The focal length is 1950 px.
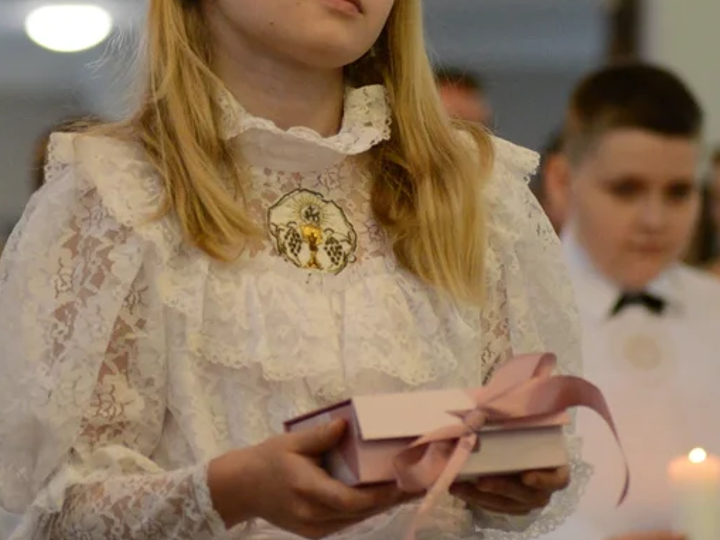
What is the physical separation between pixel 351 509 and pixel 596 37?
45.8ft

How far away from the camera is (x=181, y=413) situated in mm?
2054

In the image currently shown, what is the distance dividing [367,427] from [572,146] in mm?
1798

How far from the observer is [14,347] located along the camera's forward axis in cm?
202

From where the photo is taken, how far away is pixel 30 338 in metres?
2.02

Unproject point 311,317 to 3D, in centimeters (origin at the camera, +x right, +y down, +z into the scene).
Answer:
(-5, 5, 207)

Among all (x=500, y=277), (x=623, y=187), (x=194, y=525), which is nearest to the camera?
(x=194, y=525)

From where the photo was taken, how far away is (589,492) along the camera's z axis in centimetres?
332

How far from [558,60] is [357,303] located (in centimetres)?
1445

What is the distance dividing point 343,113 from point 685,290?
4.78ft

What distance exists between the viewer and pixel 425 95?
7.57 feet

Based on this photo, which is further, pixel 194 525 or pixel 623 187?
pixel 623 187

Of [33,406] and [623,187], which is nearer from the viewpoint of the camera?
[33,406]

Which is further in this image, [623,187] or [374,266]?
[623,187]

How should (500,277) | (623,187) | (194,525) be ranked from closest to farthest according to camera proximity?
(194,525)
(500,277)
(623,187)

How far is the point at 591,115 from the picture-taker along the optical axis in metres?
3.46

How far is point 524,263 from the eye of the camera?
2304 millimetres

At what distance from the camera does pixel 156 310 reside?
6.75 ft

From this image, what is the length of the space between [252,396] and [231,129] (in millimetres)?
302

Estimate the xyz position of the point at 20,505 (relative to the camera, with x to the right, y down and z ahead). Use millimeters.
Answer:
(-355, 246, 2034)

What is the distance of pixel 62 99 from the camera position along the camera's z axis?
53.7 ft

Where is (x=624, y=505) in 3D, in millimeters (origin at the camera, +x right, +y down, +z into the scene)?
(449, 400, 3333)

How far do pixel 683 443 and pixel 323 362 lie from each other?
1.51 metres
